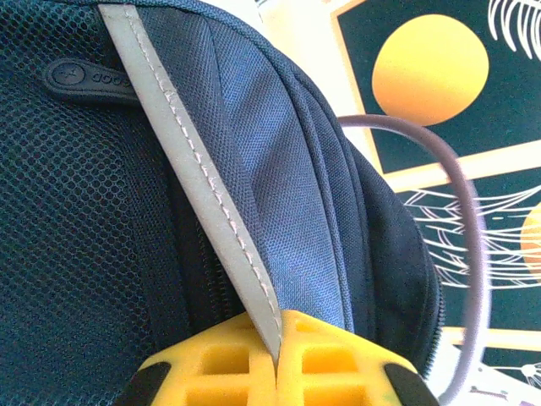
- Please compare the spot at (x=238, y=238) and the spot at (x=517, y=89) and say which is nearer to the camera.
- the spot at (x=238, y=238)
- Which sits closer to the camera, the spot at (x=208, y=195) or the spot at (x=516, y=235), in this frame?
- the spot at (x=208, y=195)
- How far off is the spot at (x=199, y=376) from whoever took this picture? (in millimetres)
- 60 millimeters
